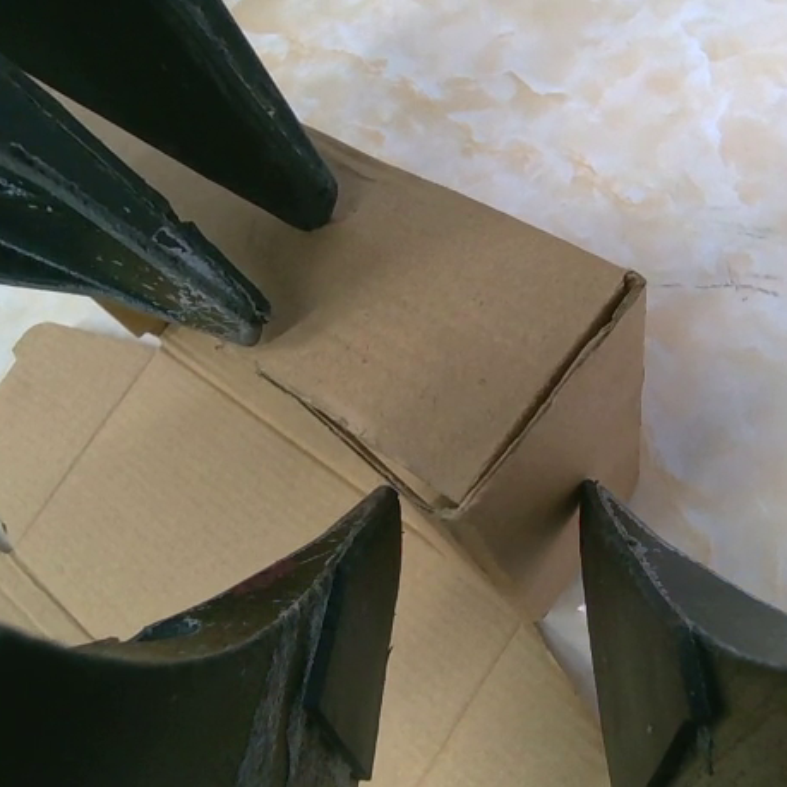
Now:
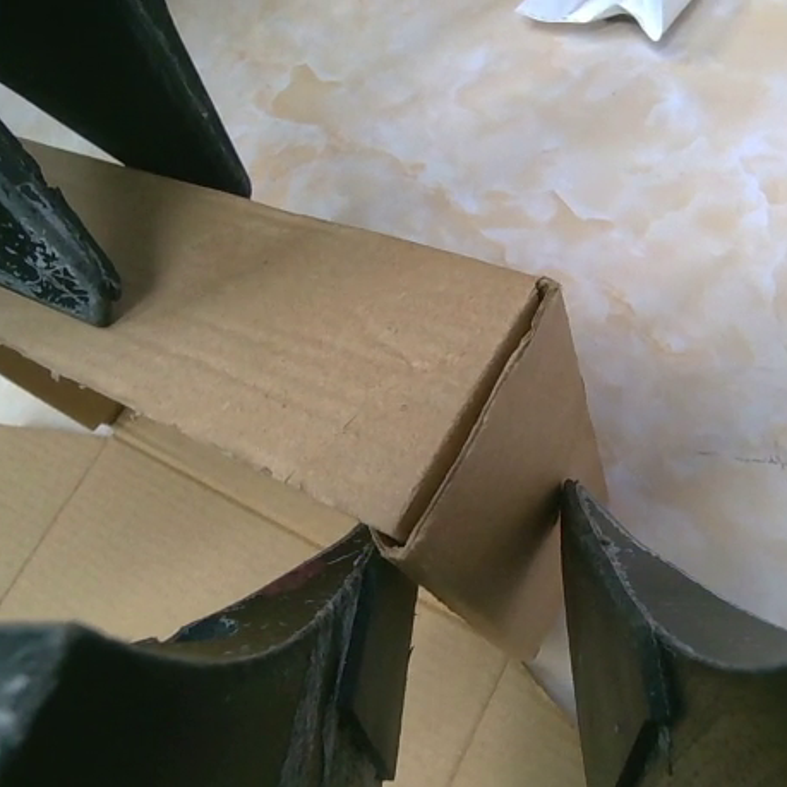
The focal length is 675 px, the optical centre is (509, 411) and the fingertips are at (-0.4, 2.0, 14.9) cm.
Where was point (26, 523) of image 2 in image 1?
[77, 423]
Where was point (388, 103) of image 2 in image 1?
[343, 6]
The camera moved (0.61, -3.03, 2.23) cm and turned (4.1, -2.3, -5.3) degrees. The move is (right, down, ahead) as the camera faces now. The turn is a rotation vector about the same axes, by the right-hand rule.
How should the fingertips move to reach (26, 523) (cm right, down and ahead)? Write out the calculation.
In image 1: (77, 423)
Lens distortion: small
With the camera's turn undone = (77, 423) rotated by (-4.1, 2.3, 5.3) degrees = (112, 433)
Shift in y = 433 - 523 = -90 px
Pixels from centre = 433 - 411 = 22 px
Depth = (focal length · move down - pixels from centre · move ahead) / shift = (675 · (-3.03) - 22 · 2.23) / (-90) = (-2045.25 - 49.06) / (-90) = -2094.31 / (-90) = 23.3 cm
Right of the camera ≈ -16.9 cm
Down from the camera ≈ 3.9 cm
Offset = (right, down, depth) - fingertips = (-16.9, 3.9, 23.3) - (-0.4, 2.0, 14.9) = (-16.5, 1.9, 8.4) cm
Would the fingertips close on that exact spot? no
